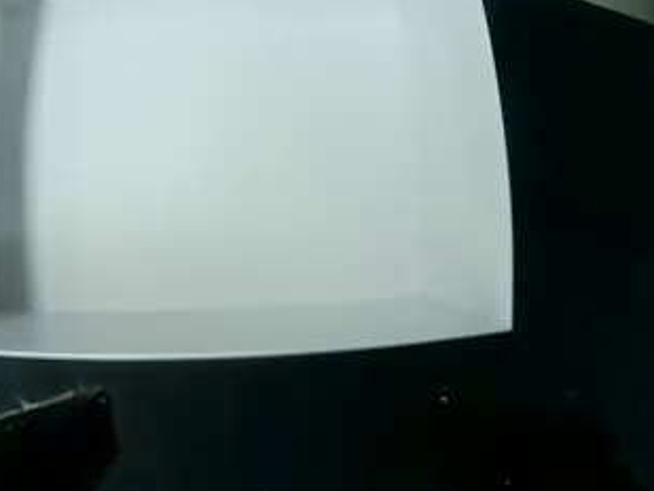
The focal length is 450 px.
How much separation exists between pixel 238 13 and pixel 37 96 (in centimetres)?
18.9

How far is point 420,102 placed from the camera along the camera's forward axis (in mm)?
331

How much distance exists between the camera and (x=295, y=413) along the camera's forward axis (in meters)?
0.346

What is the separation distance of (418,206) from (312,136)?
3.96 inches

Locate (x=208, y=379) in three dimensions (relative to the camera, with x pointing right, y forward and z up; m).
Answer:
(-0.092, 0.336, -0.108)

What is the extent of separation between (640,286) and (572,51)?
250 mm

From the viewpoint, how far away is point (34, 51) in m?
0.310

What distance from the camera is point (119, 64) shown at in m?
0.321

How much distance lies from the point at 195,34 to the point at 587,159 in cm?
37.6

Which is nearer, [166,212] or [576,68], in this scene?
[166,212]

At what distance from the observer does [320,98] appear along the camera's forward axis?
343 millimetres

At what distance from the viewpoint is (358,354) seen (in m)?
0.351

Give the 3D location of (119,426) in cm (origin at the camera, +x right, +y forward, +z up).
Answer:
(-17.1, 32.7, -15.5)

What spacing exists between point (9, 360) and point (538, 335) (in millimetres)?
477

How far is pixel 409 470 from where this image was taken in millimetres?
360

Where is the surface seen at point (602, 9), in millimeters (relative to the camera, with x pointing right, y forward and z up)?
(320, 383, 260)

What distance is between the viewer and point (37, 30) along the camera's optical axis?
1.014 feet

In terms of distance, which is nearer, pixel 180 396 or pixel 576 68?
pixel 180 396

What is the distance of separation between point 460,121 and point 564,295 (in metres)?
0.218

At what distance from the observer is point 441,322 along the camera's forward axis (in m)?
0.247
